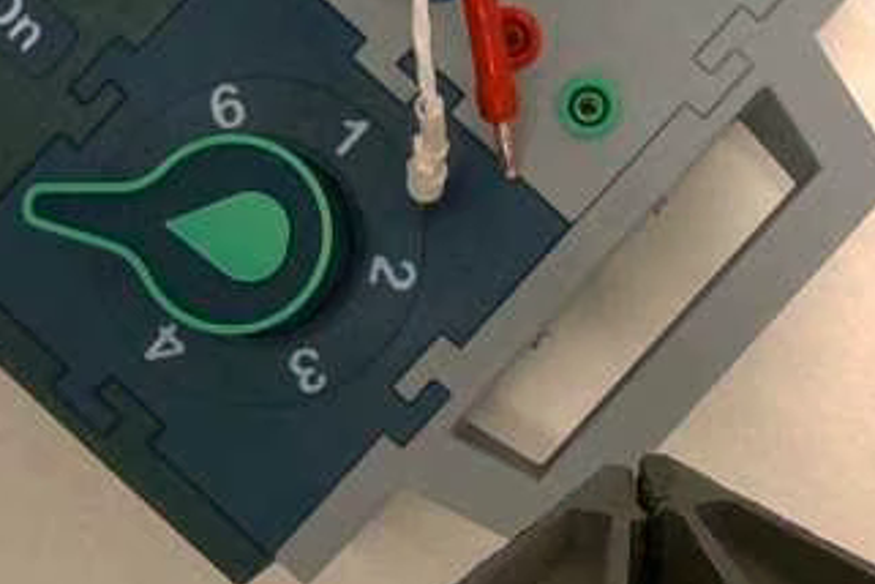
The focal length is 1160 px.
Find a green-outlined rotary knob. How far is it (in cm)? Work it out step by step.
Pixel: (235, 233)
Edge pixels: (165, 159), (214, 333)
Span in pixels = √((214 − 165)² + (333 − 159)²) = 181 px
Actual span ≈ 3.7 cm
Distance = focal length × actual span ÷ span in pixels = 1160 × 3.7 ÷ 181 = 23.7 cm
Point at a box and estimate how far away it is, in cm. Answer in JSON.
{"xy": [162, 53], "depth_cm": 26.2}
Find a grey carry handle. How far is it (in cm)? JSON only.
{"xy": [802, 227], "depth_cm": 25.9}
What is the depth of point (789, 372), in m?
0.343
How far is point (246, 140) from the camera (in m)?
0.239
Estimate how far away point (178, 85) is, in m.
0.262
